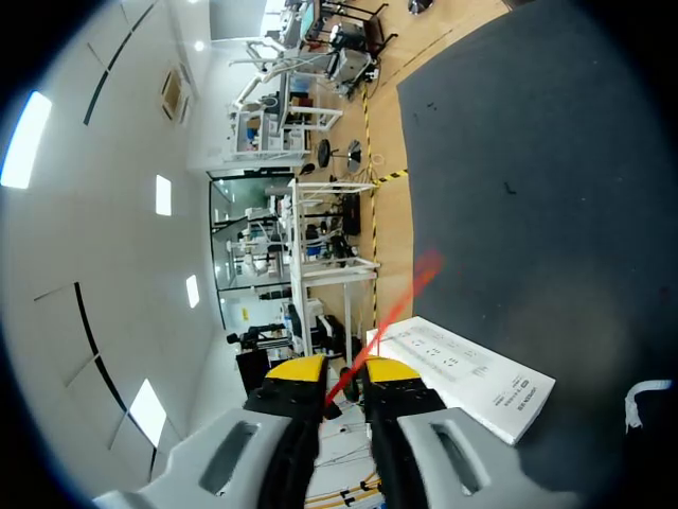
> What distance separates the spot at 226,352 from the camera, in metres? Answer in JSON.
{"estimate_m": 4.22}
> How far into the scene is the spot at 494,148, counting from the camera, in metres? Answer in JSON.
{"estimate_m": 0.21}
> How far does the spot at 504,354 lie from the point of view of this shot, in metres? Answer in JSON.
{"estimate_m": 0.22}
> How far away from the viewer does the spot at 230,203 sit, in metres? Answer in JSON.
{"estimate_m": 5.23}
> Distance from the spot at 296,151 to the spot at 494,148, in metres? Answer in JSON.
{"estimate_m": 4.30}
> The spot at 296,151: less than 9 metres from camera? Answer in JSON.
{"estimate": true}
> Judge whether the spot at 480,261 lies more than 0.13 metres away from the camera. Answer in JSON.
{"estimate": true}
